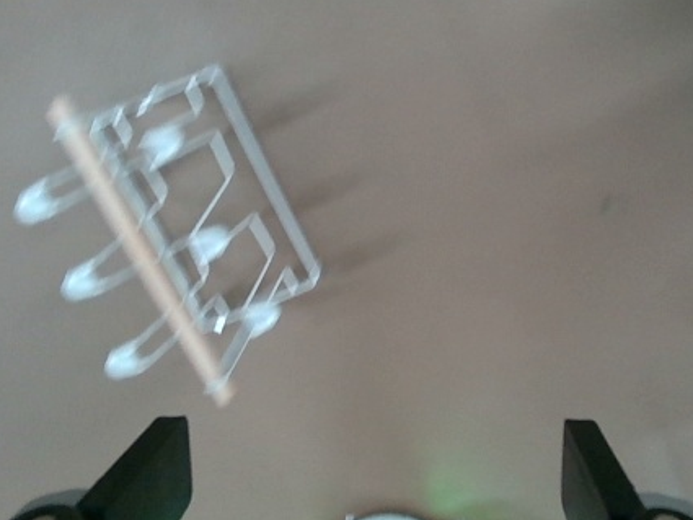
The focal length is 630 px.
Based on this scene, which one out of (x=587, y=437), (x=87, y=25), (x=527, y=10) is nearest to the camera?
(x=587, y=437)

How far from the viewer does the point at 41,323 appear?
702 mm

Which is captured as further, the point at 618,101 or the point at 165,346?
the point at 165,346

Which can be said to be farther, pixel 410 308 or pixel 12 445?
pixel 12 445

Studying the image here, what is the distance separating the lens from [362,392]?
0.71 metres

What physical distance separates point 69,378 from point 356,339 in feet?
1.03

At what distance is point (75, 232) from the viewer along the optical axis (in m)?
0.66

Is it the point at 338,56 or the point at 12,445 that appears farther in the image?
the point at 12,445

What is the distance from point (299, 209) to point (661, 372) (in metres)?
0.43

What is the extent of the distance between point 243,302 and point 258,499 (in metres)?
0.25

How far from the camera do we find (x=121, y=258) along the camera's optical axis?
671 mm

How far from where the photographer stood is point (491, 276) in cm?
64.8

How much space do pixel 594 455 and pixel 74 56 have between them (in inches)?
23.84

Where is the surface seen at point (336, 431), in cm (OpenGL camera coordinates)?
(-0.9, -19.1, -72.6)

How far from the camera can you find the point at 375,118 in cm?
59.9

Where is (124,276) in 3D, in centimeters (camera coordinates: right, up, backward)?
(-22.5, -1.5, -67.7)

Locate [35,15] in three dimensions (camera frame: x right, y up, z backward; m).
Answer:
(-0.282, 0.223, -0.591)

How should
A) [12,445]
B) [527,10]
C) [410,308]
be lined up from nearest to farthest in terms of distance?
[527,10]
[410,308]
[12,445]

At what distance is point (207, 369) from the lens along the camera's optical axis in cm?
50.0

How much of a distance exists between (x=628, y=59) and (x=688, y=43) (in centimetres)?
5.9

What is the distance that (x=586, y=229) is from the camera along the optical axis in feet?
2.04

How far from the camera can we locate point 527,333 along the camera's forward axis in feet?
2.19

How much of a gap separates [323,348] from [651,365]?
0.36 meters
